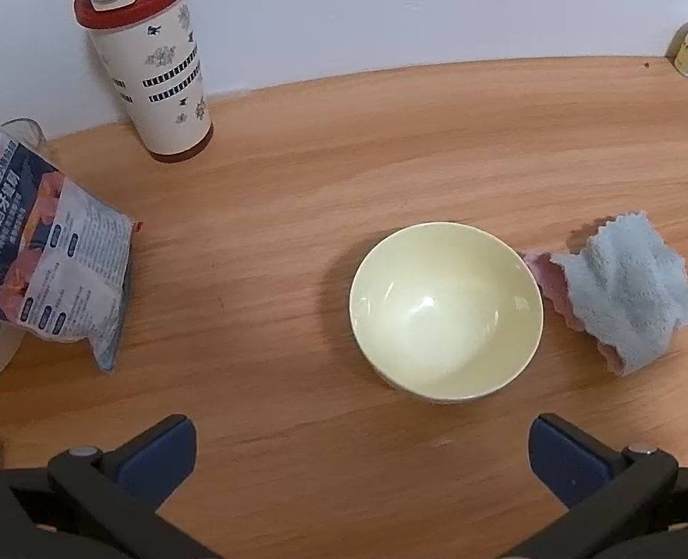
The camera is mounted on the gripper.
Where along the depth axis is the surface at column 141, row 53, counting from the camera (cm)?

About 35.3 centimetres.

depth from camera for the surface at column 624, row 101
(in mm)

About 514 millimetres.

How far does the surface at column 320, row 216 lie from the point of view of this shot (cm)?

About 44.2 centimetres.

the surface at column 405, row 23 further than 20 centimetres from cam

Yes.

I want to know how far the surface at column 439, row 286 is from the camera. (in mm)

About 372 millimetres.

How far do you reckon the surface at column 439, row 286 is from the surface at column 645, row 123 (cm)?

About 35.1 centimetres.

